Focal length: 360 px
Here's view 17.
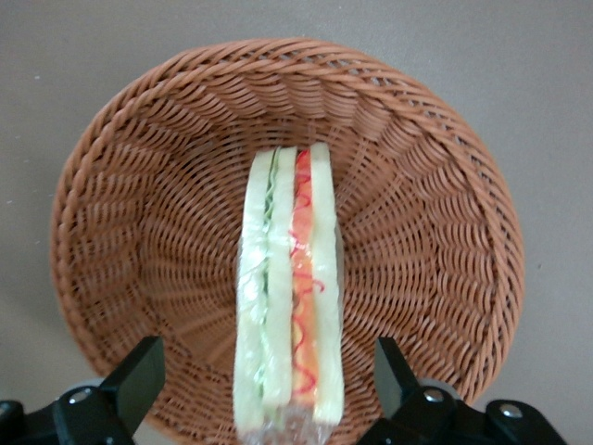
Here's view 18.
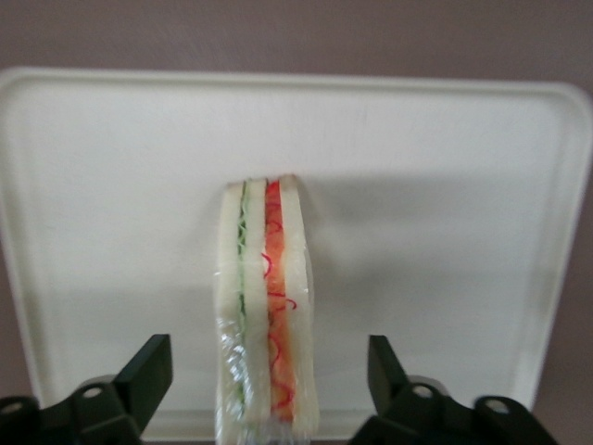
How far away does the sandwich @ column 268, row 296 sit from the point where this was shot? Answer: Around 18.2cm.
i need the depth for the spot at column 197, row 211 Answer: Around 24.1cm.
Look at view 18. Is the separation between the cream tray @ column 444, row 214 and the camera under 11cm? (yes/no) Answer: No.
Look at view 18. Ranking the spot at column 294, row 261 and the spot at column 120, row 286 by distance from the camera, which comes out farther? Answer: The spot at column 120, row 286.
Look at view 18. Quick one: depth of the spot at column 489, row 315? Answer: Around 26.8cm.
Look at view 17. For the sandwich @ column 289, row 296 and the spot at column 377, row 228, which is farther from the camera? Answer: The spot at column 377, row 228.
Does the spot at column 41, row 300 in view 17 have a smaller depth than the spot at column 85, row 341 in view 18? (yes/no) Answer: No.
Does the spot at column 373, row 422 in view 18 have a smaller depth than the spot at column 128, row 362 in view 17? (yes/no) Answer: Yes.
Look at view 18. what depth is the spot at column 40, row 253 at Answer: Around 24.4cm.
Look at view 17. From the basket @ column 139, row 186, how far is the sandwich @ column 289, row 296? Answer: Around 14.4cm.
